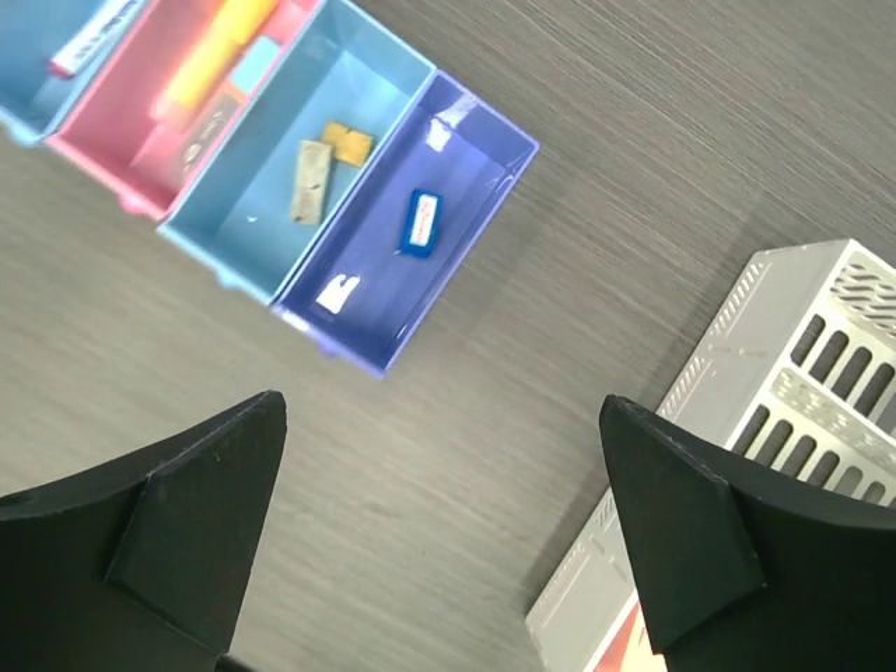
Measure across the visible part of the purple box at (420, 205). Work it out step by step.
Physical size ≈ 17.1 cm
Endpoints: (323, 346), (490, 107)
Size in pixels = √((490 − 323)² + (346 − 107)²) = 292 px
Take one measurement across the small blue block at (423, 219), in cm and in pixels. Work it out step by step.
Physical size ≈ 4.3 cm
Endpoints: (414, 255), (430, 192)
Size in pixels = √((430 − 414)² + (255 − 192)²) = 65 px
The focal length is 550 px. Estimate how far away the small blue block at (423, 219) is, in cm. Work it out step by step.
Depth = focal length × physical size ÷ size in pixels = 550 × 4.3 ÷ 65 = 36.4 cm
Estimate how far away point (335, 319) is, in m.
0.388
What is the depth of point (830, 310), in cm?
40.9
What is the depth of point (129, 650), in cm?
8.1
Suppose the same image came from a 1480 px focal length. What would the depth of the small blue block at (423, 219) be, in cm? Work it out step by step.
Depth = focal length × physical size ÷ size in pixels = 1480 × 4.3 ÷ 65 = 97.9 cm
